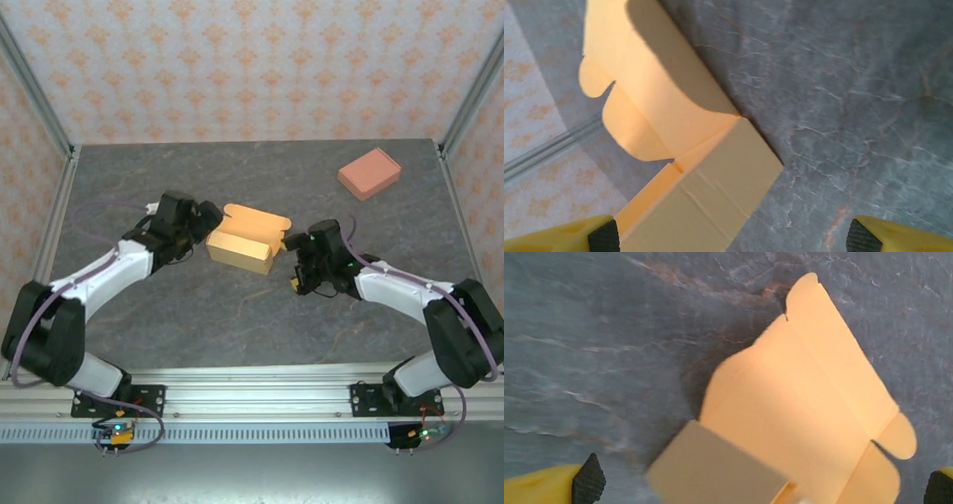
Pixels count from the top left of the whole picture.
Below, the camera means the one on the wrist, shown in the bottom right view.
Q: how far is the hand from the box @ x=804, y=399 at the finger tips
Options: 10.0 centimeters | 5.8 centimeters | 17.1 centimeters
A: 17.1 centimeters
